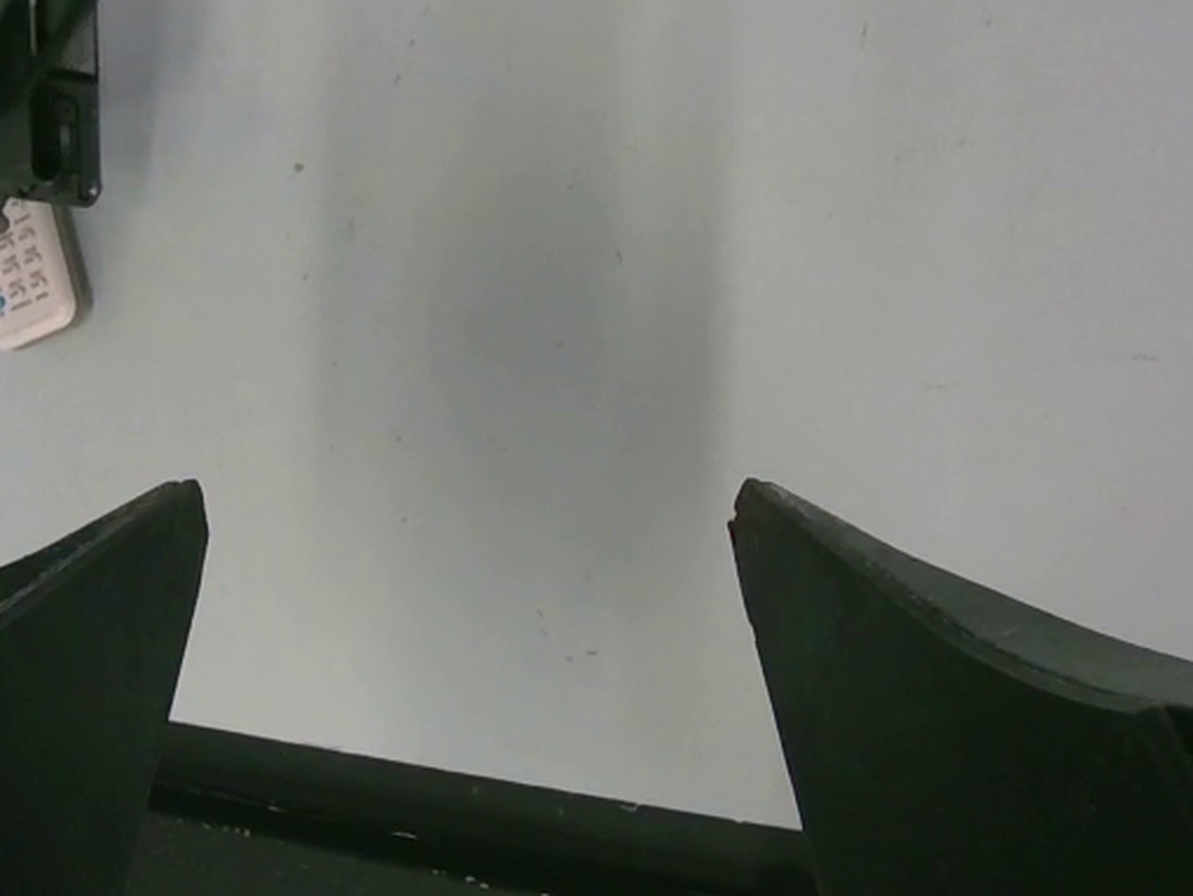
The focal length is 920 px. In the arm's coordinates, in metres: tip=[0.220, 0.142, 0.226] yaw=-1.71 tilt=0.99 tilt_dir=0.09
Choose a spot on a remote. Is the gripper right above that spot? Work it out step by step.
Remote: at (19, 246)
Where the gripper would land: (655, 477)
Error right in the picture ≈ -0.286 m
Error up in the picture ≈ 0.106 m
Picture right, in the arm's axes = (cos(yaw), sin(yaw)) = (cos(-1.71), sin(-1.71)) = (-0.139, -0.990)
Picture up, in the arm's axes = (-sin(yaw), cos(yaw)) = (0.990, -0.139)
Move = error right * picture right + error up * picture up = -0.286 * (-0.139, -0.990) + 0.106 * (0.990, -0.139) = (0.145, 0.268) m
Target = tip + move = (0.220, 0.142) + (0.145, 0.268) = (0.365, 0.410) m
Length of the move = sqrt(0.145^2 + 0.268^2) = 0.305 m
Lined up (within 0.02 m)? 0.305 >= 0.02, so no
